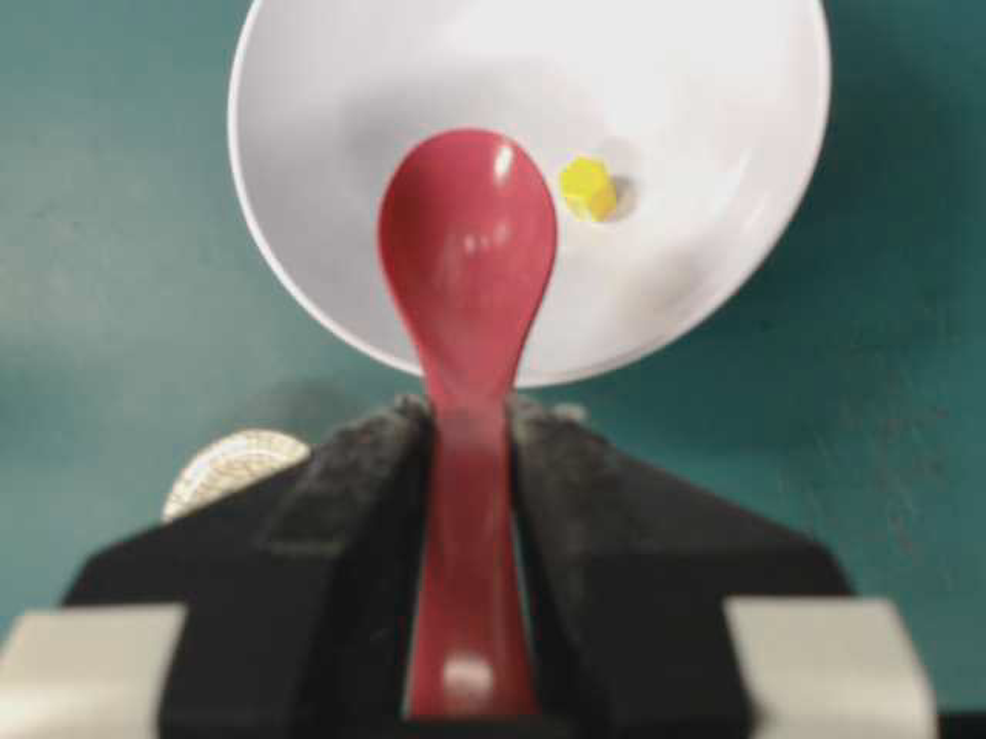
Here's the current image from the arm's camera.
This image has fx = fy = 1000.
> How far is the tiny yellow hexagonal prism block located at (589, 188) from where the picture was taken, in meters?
Looks like 0.294 m.
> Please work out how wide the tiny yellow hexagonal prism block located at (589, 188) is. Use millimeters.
Roughly 17 mm.
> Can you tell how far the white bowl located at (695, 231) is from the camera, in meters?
Close to 0.283 m.
